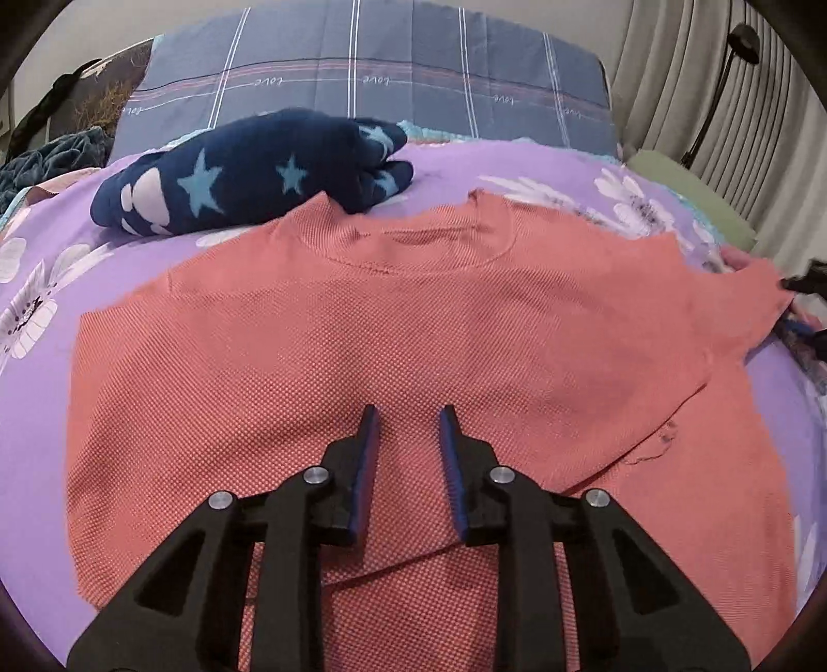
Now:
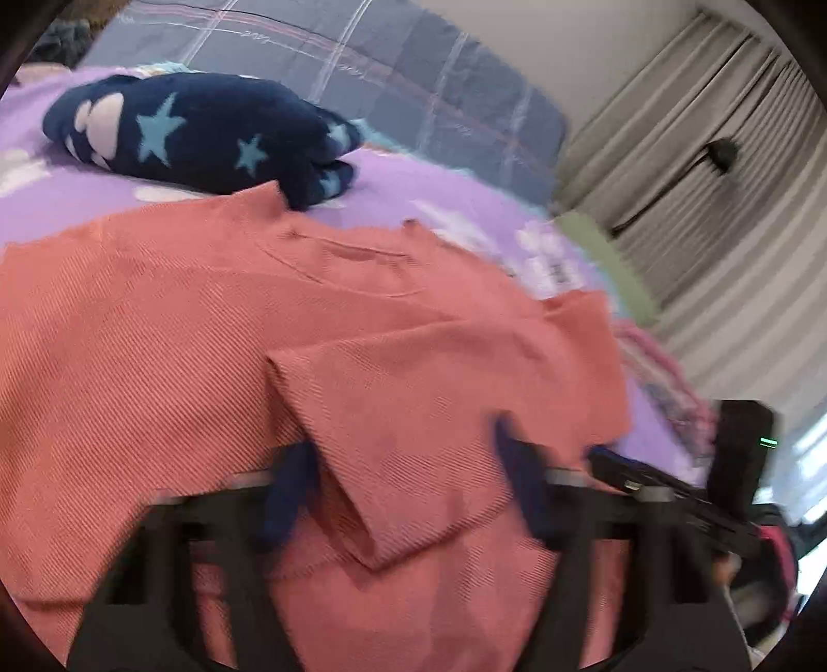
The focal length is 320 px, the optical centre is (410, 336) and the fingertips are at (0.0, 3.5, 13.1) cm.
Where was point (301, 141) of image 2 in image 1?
[338, 150]
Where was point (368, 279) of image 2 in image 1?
[443, 258]
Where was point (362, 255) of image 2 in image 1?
[431, 237]
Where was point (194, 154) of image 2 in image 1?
[242, 194]
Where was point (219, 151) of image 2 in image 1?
[263, 184]
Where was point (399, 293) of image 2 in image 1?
[480, 262]
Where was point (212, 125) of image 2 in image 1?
[248, 163]
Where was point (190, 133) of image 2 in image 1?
[231, 177]
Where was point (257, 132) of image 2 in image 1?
[290, 154]
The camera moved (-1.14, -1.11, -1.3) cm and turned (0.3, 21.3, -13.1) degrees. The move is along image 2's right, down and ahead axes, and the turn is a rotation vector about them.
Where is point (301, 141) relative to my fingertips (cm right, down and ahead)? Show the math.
In image 1: (338, 150)
Lens distortion: too large to triangulate
Depth by eye ≈ 16.7 cm
Right of the camera ≈ -6.9 cm
Down from the camera ≈ -12.4 cm
From the fingertips = (right, down, depth) − fingertips = (-6.9, -12.4, 16.7) − (0.0, 3.5, 13.1) = (-6.9, -15.9, 3.6) cm
Between the fingers? no
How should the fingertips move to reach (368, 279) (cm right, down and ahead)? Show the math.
In image 1: (443, 258)
Lens distortion: too large to triangulate
Depth by eye ≈ 17.9 cm
Right of the camera = (x − centre x) × depth / focal length = (368 − 410) × 17.9 / 320 = -2.3 cm
Down from the camera = (y − centre y) × depth / focal length = (279 − 336) × 17.9 / 320 = -3.2 cm
From the fingertips = (right, down, depth) − fingertips = (-2.3, -3.2, 17.9) − (0.0, 3.5, 13.1) = (-2.3, -6.7, 4.8) cm
Between the fingers? no
